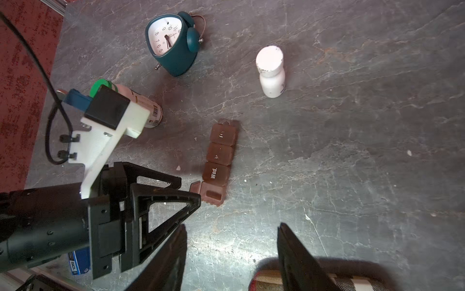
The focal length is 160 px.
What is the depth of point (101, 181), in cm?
16.0
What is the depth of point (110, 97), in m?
0.145
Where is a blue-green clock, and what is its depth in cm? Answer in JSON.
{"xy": [173, 38], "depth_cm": 28.5}
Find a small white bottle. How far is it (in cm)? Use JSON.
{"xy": [270, 60], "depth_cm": 19.2}
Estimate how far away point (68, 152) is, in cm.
16.7
